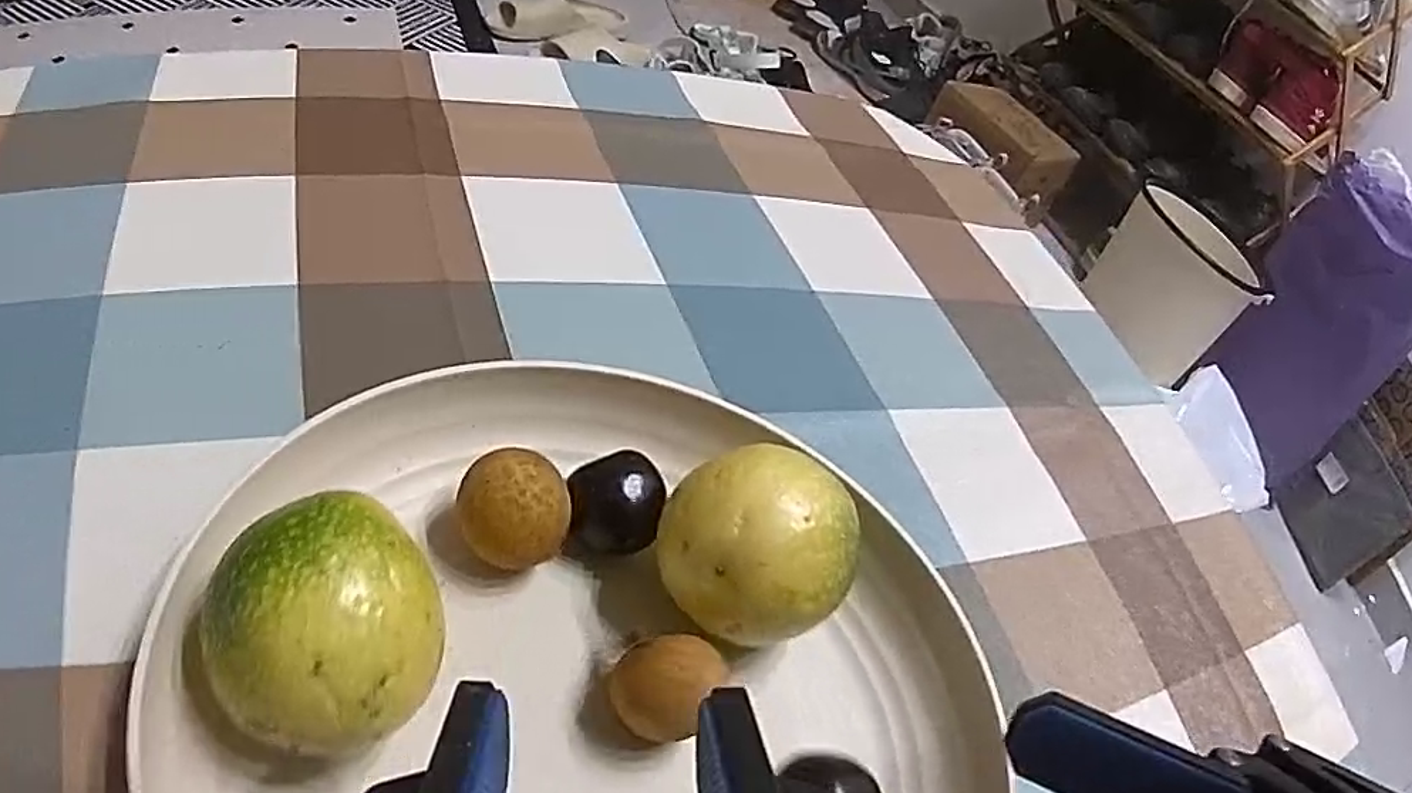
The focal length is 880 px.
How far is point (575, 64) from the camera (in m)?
0.414
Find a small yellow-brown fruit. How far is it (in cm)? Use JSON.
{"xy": [515, 508], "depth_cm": 20.2}
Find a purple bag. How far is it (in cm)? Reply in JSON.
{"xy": [1328, 314], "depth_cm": 93.8}
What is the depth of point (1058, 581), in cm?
27.3
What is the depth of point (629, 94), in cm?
40.6
